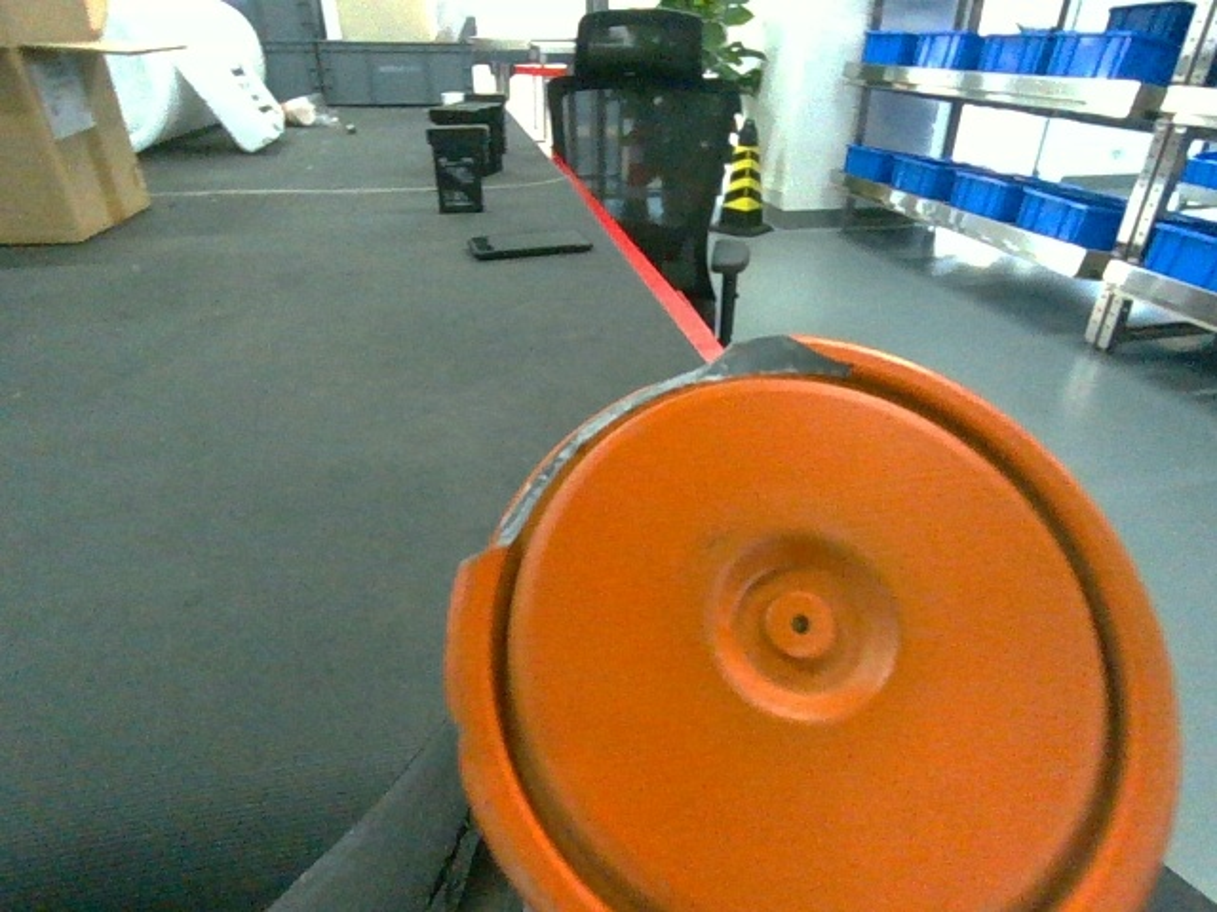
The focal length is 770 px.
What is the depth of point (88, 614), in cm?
42.2
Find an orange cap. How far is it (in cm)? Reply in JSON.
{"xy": [805, 645], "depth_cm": 7.6}
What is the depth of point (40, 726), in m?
0.359
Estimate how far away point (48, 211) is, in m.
1.065
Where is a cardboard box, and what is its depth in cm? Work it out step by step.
Location: (69, 166)
Edges: (69, 47), (75, 241)
Apparent size = sqrt((75 - 69)**2 + (241 - 47)**2) = 194 px
True size ~ 27.7 cm
Depth = focal length * true size / apparent size = 770 * 27.7 / 194 = 109.9 cm
